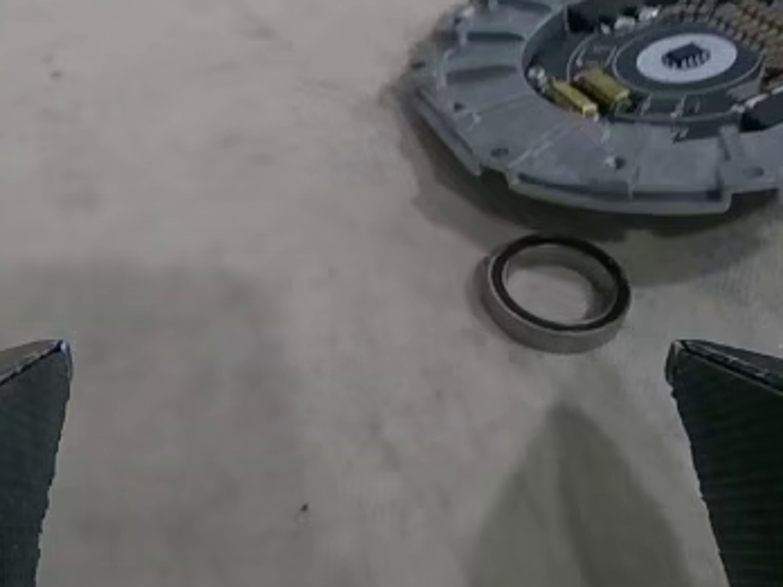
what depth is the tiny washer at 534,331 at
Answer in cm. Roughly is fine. Its depth is about 12 centimeters.
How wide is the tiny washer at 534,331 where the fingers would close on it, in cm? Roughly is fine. Maybe 2 centimeters.
